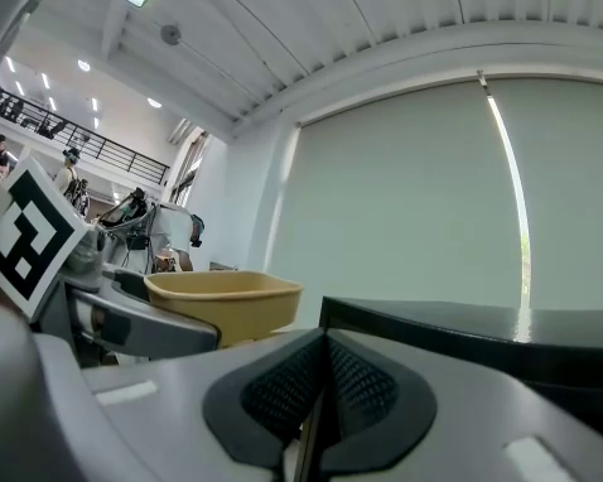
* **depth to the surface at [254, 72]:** 1.63 meters
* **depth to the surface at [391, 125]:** 1.20 meters
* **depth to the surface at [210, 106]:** 2.17 meters
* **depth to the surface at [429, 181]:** 0.96 meters
